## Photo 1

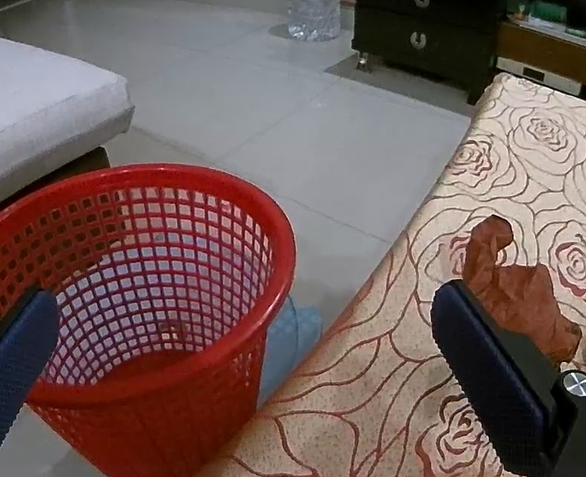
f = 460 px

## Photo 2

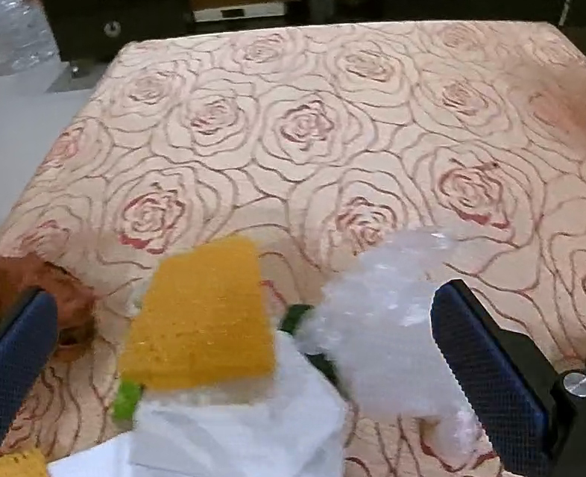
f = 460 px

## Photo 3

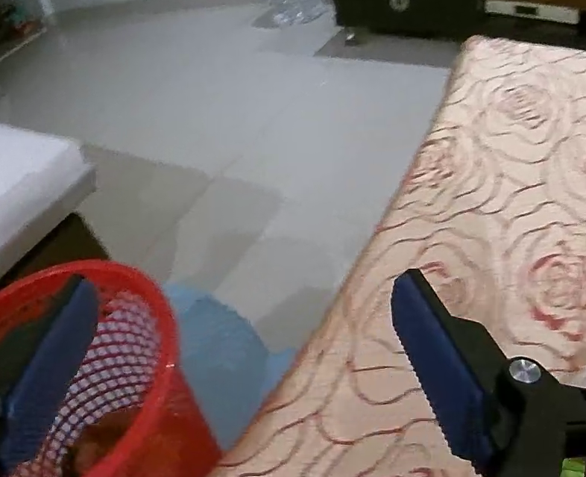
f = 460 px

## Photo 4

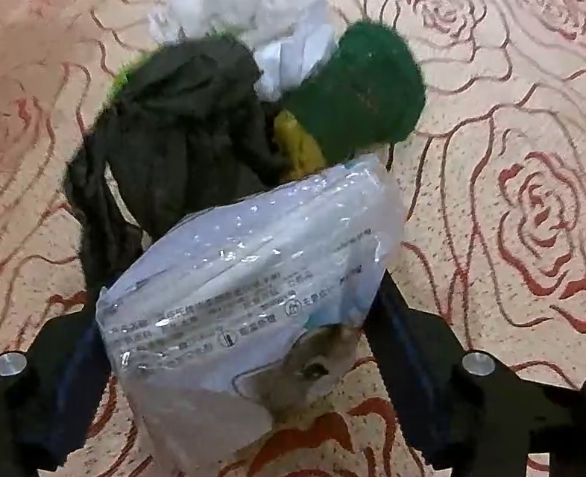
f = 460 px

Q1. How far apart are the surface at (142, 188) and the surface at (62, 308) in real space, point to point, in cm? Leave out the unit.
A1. 6.6

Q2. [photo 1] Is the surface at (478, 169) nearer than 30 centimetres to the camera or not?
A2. no

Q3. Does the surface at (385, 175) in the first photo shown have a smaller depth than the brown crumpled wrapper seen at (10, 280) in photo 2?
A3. no

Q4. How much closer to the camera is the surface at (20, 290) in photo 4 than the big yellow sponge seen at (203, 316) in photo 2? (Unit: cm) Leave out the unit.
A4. 4.2

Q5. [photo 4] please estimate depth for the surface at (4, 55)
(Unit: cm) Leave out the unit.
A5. 22.6

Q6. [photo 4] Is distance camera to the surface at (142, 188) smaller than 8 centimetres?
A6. no

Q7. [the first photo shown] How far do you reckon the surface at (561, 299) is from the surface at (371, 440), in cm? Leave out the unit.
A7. 18.4

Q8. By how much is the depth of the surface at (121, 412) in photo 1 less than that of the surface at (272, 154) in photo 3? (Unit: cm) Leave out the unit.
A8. 97.7

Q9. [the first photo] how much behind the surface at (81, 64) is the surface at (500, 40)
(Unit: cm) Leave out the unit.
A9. 68.3

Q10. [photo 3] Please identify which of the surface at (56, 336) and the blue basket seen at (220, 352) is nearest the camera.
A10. surface at (56, 336)

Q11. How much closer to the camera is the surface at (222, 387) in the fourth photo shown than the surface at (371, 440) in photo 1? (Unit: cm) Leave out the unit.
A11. 14.1

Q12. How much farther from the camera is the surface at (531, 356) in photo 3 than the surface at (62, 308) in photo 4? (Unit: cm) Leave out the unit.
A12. 10.7

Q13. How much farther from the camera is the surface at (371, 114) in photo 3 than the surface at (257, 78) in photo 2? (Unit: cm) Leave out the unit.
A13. 68.4

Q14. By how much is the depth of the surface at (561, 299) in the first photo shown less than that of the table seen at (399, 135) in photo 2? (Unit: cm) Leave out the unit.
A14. 9.8

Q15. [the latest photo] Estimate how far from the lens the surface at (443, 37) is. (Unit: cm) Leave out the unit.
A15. 22.7

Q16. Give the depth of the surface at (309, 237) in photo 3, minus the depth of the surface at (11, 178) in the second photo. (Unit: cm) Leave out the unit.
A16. -15.6

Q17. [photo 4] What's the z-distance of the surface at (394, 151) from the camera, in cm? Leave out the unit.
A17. 18.6

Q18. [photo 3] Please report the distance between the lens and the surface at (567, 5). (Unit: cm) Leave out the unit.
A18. 101.8

